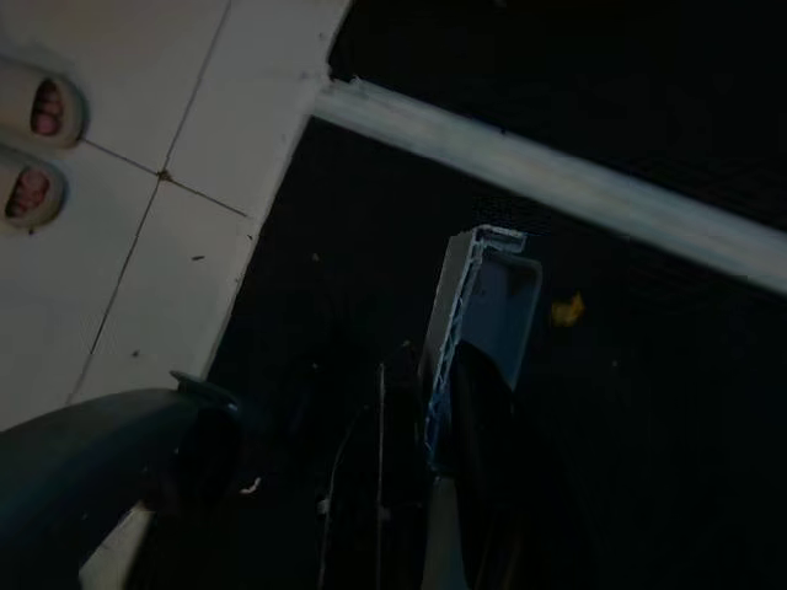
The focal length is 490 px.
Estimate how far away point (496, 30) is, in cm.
65.6
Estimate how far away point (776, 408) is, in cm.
59.5
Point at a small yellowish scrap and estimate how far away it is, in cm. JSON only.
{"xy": [566, 311], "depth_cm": 63.7}
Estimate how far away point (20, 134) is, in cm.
78.3
